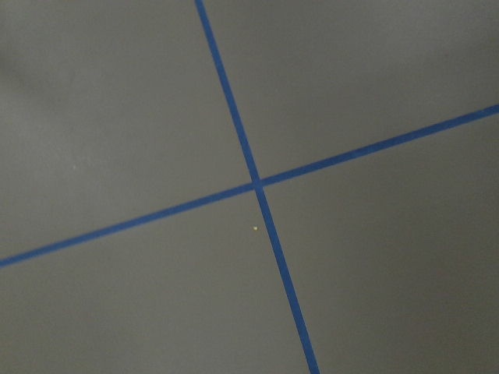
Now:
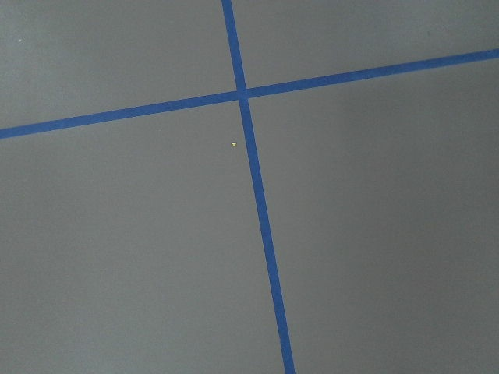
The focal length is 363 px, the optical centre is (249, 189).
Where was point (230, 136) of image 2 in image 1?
[251, 222]
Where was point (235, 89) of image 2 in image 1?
[250, 180]
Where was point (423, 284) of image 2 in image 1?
[455, 342]
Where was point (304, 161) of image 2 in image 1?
[320, 236]
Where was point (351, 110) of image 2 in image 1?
[356, 184]
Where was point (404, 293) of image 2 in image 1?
[436, 353]
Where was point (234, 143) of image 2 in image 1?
[256, 228]
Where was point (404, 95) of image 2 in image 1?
[404, 164]
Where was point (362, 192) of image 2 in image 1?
[379, 259]
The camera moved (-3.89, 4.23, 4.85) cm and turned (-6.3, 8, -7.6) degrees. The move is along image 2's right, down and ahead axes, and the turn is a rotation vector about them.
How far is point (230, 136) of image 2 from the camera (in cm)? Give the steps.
Same point in image 1: (251, 222)
Lens distortion: small
Without the rotation = (251, 222) rotated by (6.3, -8, 7.6) degrees = (198, 179)
Shift in y = 179 − 136 = 43 px
Pixels from centre = 179 − 189 = -10 px
Depth = (focal length × move down − pixels from centre × move ahead) ÷ shift = (363 × 4.23 − (-10) × 4.85) ÷ 43 = (1535.49 − (-48.5)) ÷ 43 = 1583.99 ÷ 43 = 36.8 cm
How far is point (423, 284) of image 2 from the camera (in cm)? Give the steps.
Same point in image 1: (455, 342)
Lens distortion: small
Without the rotation = (455, 342) rotated by (6.3, -8, 7.6) degrees = (369, 309)
Shift in x = 369 − 423 = -54 px
Pixels from centre = 369 − 249 = 120 px
Depth = (focal length × move right − pixels from centre × move ahead) ÷ shift = (363 × (-3.89) − 120 × 4.85) ÷ (-54) = (-1412.07 − 582) ÷ (-54) = -1994.07 ÷ (-54) = 36.9 cm
